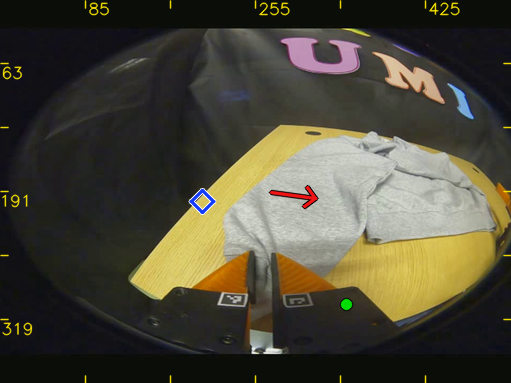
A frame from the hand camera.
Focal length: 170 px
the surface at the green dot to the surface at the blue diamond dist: 0.248 m
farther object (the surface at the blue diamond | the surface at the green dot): The surface at the blue diamond
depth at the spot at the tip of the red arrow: 0.212 m
